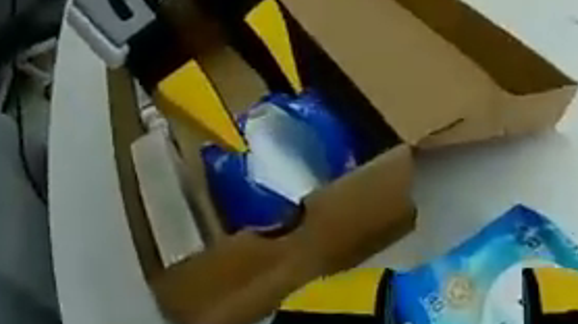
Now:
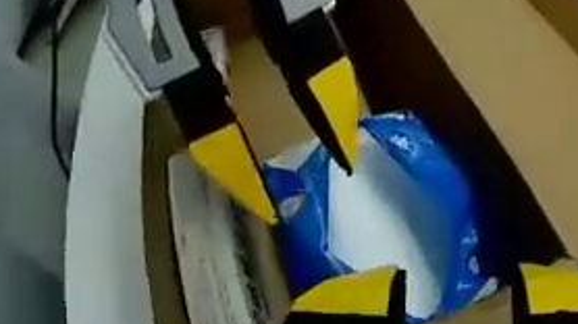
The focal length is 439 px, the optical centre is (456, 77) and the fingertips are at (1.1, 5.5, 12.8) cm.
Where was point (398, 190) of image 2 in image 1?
[294, 138]
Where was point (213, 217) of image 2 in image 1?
[167, 176]
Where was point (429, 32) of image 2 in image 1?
[311, 33]
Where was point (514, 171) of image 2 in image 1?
[377, 114]
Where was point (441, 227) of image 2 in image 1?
[327, 157]
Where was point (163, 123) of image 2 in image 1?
[123, 108]
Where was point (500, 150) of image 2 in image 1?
[367, 103]
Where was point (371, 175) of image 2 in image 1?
[273, 133]
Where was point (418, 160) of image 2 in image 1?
[308, 117]
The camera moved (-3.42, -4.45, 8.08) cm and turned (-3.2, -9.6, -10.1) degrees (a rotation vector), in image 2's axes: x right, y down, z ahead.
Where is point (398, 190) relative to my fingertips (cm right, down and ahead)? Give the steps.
In image 1: (294, 138)
Lens distortion: small
Corrected for the turn = (294, 138) rotated by (3.2, 9.6, 10.1) degrees = (368, 89)
Parallax in y = 89 - 190 = -101 px
Pixels from centre = 89 - 77 = 12 px
Depth = (focal length · move down - pixels from centre · move ahead) / parallax = (439 · (-4.45) - 12 · 8.08) / (-101) = (-1953.55 - 96.96) / (-101) = -2050.51 / (-101) = 20.3 cm
Right of the camera ≈ -2.8 cm
Down from the camera ≈ 5.4 cm
Offset = (right, down, depth) - fingertips = (-2.8, 5.4, 20.3) - (1.1, 5.5, 12.8) = (-3.9, -0.1, 7.5) cm
If I closed now, would that point be between the fingertips? no
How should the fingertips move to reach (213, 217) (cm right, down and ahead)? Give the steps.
In image 1: (167, 176)
Lens distortion: too large to triangulate
Depth ≈ 16.9 cm
Right of the camera ≈ -11.0 cm
Down from the camera ≈ 6.3 cm
Offset = (right, down, depth) - fingertips = (-11.0, 6.3, 16.9) - (1.1, 5.5, 12.8) = (-12.1, 0.8, 4.1) cm
If I closed now, would that point be between the fingertips? no
